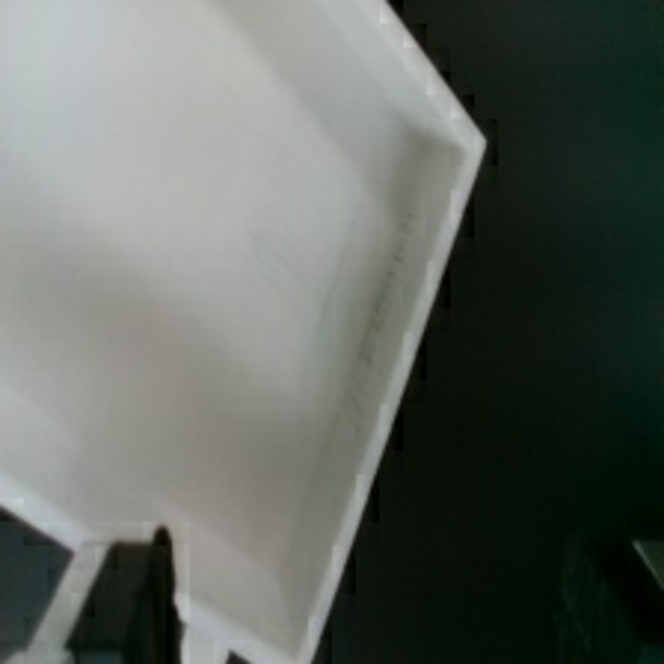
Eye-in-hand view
Input: what is distance between the surface at (253,564) and the surface at (45,256)
Give it in cm. No need to be exact. Just the number.
Output: 7
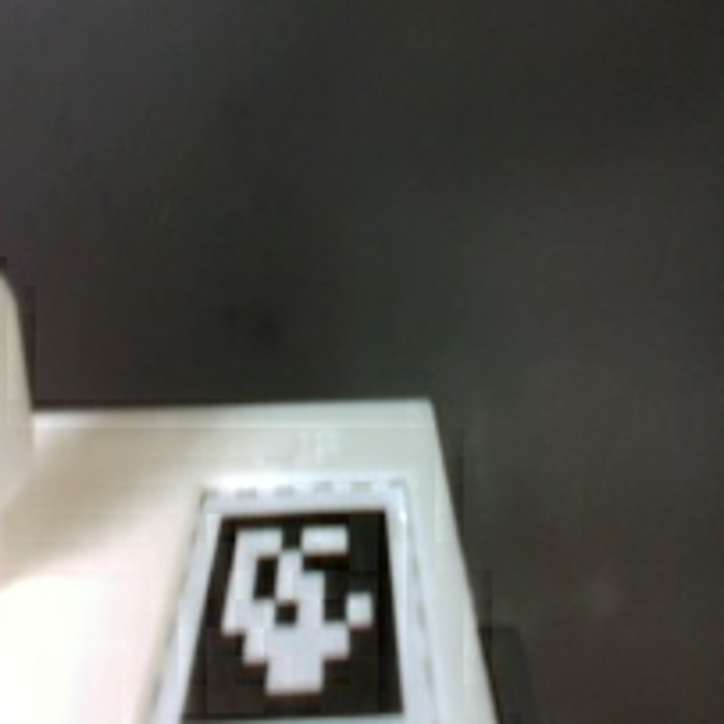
Input: what is distance between the surface at (44,215) and the surface at (643,658)
Give it in cm. No need to be exact. Just the number.
Output: 18
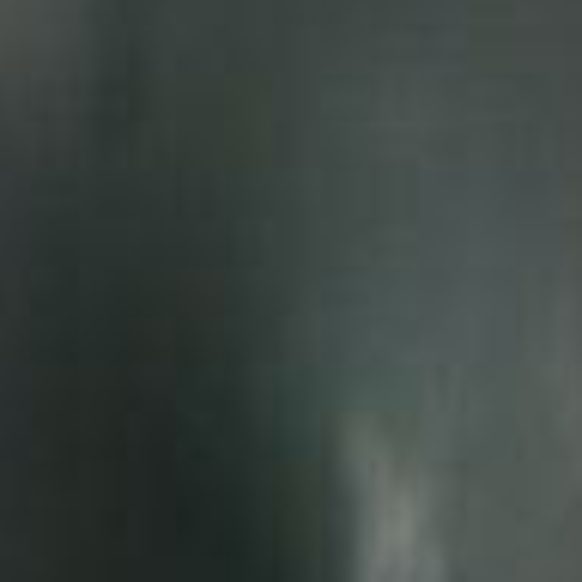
Input: what is distance between the surface at (378,439) and the surface at (578,100)
Give it in cm. No need to be exact. Just the number.
Output: 4
